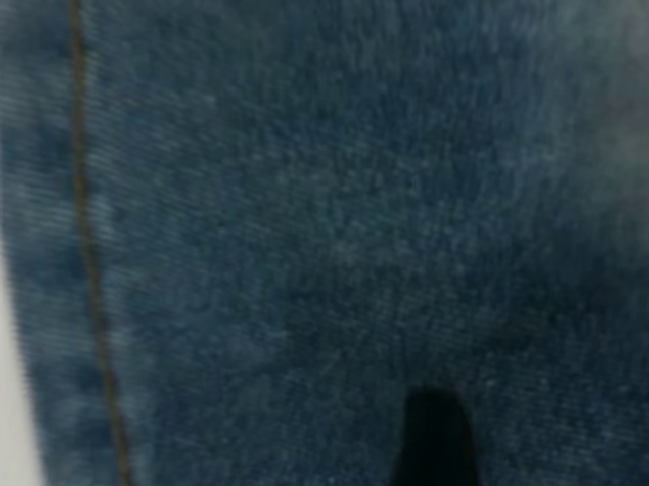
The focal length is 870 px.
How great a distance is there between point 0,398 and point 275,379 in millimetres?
55

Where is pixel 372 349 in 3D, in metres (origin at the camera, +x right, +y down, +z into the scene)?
(0.008, 0.017, 0.140)

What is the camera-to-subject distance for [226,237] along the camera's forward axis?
147 mm

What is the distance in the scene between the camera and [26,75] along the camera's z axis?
147 millimetres

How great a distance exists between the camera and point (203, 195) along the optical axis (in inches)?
5.79

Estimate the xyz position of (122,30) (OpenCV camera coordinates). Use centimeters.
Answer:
(-3.3, -3.5, 14.5)

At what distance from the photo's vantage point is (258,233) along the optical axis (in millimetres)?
145

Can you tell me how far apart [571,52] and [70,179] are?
0.084 metres

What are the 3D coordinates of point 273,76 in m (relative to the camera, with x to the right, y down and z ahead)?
(-0.008, -0.027, 0.141)

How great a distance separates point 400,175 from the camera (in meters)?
0.137

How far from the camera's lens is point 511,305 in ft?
0.440

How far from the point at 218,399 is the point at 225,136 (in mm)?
45

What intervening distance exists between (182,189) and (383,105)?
0.037 m

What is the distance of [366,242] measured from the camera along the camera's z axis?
0.140m

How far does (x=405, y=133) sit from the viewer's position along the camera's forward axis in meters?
0.137

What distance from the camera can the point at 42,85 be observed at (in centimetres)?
14.7

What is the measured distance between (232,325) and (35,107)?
1.92 inches
